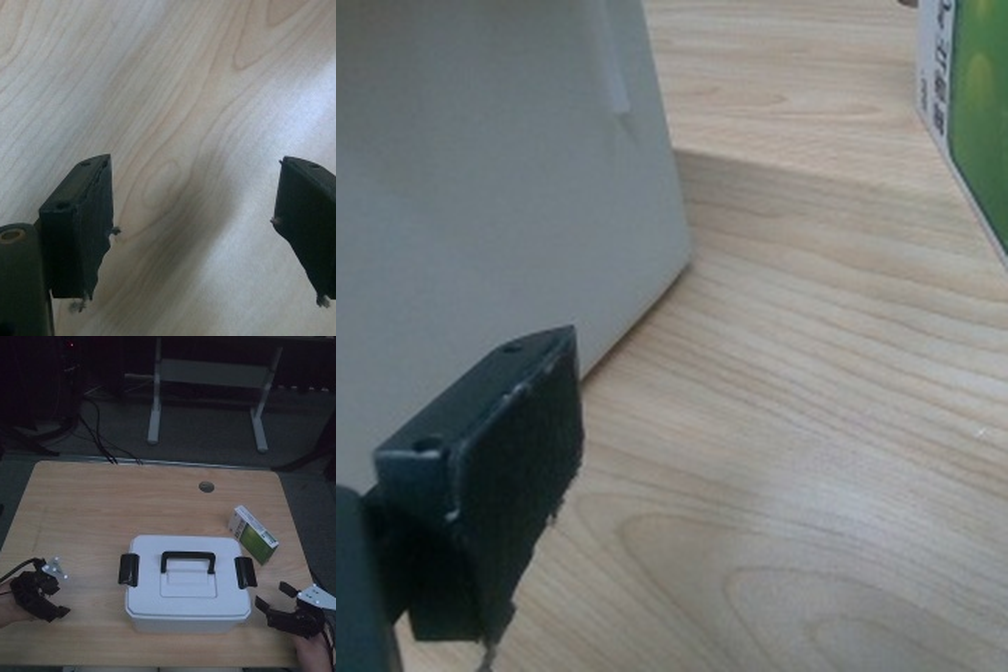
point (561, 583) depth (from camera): 14.3cm
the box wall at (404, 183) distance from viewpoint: 12.4cm
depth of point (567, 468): 9.2cm
